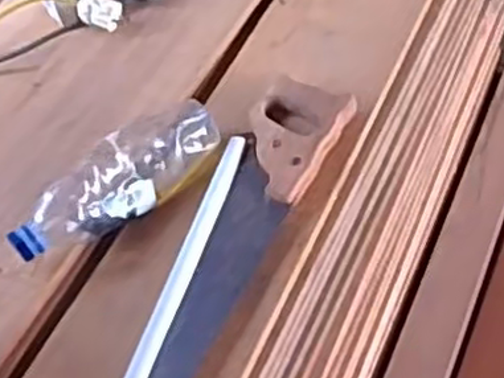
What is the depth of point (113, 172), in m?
0.787
